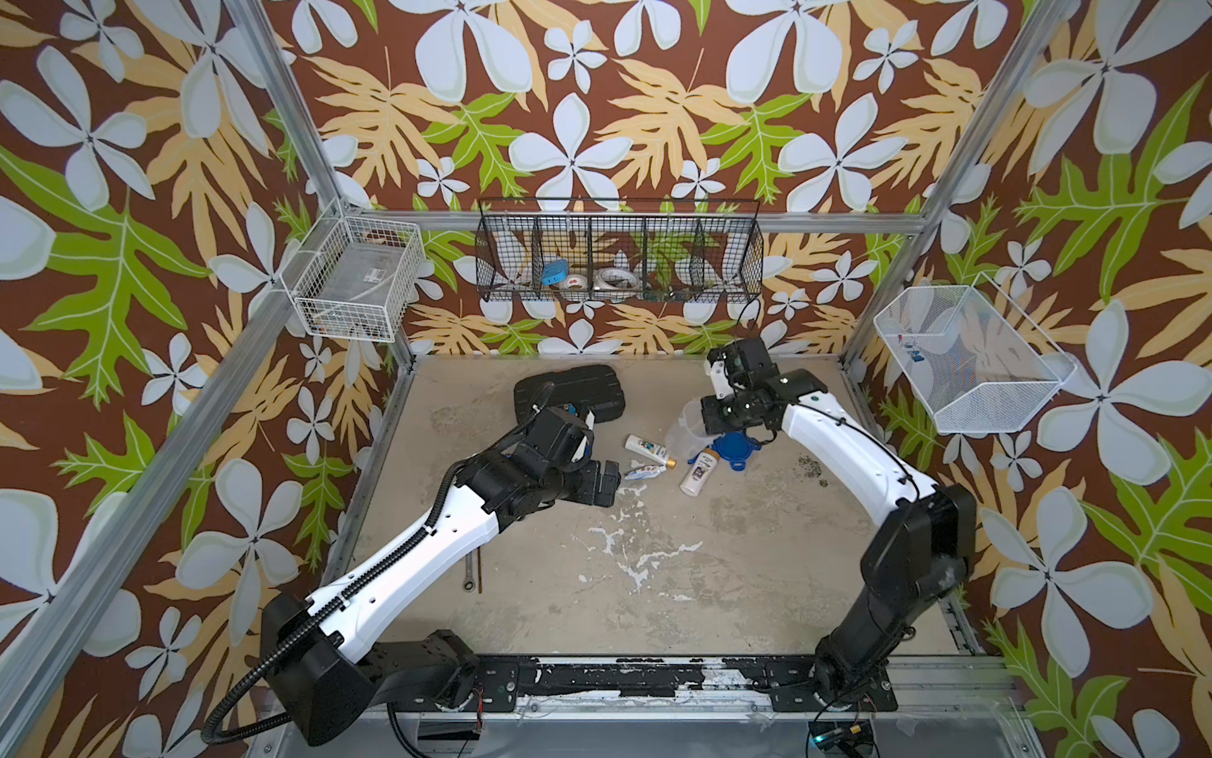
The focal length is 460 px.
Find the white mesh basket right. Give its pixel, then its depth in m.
(980, 366), 0.824 m
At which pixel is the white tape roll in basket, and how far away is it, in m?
(613, 275), 1.003 m
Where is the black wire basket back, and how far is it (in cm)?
(678, 251), 99.0 cm
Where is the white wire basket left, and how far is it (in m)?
(356, 278), 0.871 m
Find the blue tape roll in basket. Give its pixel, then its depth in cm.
(555, 271), 97.5 cm
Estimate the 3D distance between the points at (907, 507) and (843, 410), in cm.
14.9
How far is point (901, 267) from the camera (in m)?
1.025
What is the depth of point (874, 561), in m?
0.503
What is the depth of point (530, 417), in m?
1.037
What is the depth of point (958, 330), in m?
0.896
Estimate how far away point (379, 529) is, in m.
0.938
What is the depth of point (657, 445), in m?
1.027
